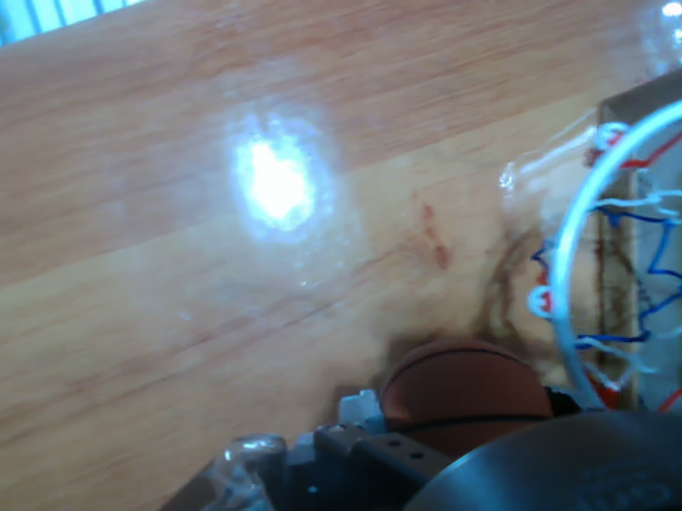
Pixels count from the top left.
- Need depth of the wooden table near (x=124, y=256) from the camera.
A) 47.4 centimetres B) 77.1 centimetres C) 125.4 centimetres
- A
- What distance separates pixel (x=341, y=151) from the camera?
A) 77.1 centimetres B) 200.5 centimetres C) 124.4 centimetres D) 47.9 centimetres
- D
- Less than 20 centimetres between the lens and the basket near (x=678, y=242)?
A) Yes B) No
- B
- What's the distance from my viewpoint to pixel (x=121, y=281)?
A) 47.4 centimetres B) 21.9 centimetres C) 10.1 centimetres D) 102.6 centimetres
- A
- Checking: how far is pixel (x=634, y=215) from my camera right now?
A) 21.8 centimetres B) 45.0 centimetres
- B
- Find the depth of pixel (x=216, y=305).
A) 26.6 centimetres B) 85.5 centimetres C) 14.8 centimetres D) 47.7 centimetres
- D
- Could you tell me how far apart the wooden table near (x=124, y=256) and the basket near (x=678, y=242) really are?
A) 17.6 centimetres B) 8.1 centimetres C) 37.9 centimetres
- C
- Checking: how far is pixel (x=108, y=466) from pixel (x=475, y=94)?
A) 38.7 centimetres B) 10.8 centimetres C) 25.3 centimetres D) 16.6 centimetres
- A
